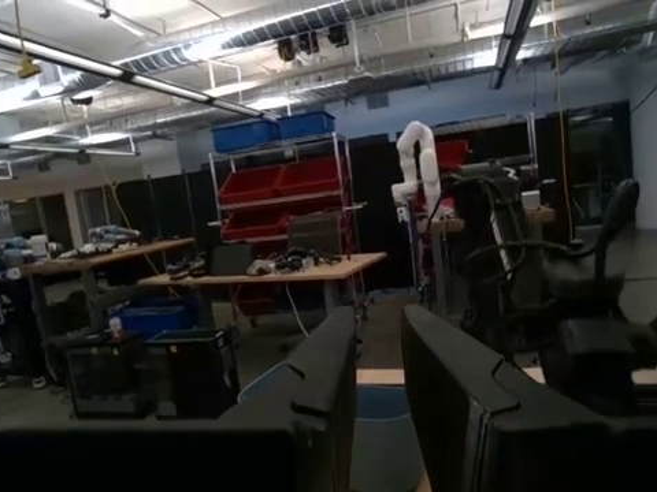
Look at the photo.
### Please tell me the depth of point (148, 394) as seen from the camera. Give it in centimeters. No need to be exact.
270

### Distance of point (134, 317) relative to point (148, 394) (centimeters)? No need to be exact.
56

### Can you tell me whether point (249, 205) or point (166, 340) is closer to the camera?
point (166, 340)

